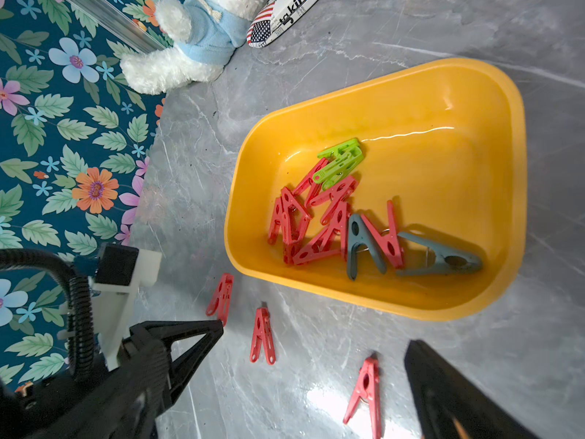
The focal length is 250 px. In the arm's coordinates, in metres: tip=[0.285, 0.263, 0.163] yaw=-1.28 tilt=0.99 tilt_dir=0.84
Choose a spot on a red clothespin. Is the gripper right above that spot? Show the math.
Red clothespin: at (365, 392)
Where the gripper would land: (393, 329)
Error right in the picture ≈ -0.025 m
Error up in the picture ≈ -0.046 m
Picture right, in the arm's axes = (cos(yaw), sin(yaw)) = (cos(-1.28), sin(-1.28)) = (0.287, -0.958)
Picture up, in the arm's axes = (-sin(yaw), cos(yaw)) = (0.958, 0.287)
Move = error right × picture right + error up × picture up = -0.025 × (0.287, -0.958) + (-0.046) × (0.958, 0.287) = (-0.051, 0.011) m
Goal = tip + move = (0.285, 0.263) + (-0.051, 0.011) = (0.234, 0.274) m
Length of the move = √((-0.051)² + 0.011²) = 0.052 m
Lined up (within 0.02 m)? 0.052 ≥ 0.02, so no
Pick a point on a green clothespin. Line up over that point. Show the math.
Green clothespin: at (331, 153)
Where the gripper would land: (393, 329)
Error right in the picture ≈ -0.038 m
Error up in the picture ≈ 0.169 m
Picture right, in the arm's axes = (cos(yaw), sin(yaw)) = (cos(-1.28), sin(-1.28)) = (0.287, -0.958)
Picture up, in the arm's axes = (-sin(yaw), cos(yaw)) = (0.958, 0.287)
Move = error right × picture right + error up × picture up = -0.038 × (0.287, -0.958) + 0.169 × (0.958, 0.287) = (0.151, 0.085) m
Goal = tip + move = (0.285, 0.263) + (0.151, 0.085) = (0.436, 0.348) m
Length of the move = √(0.151² + 0.085²) = 0.173 m
Lined up before the move (within 0.02 m)? 0.173 ≥ 0.02, so no
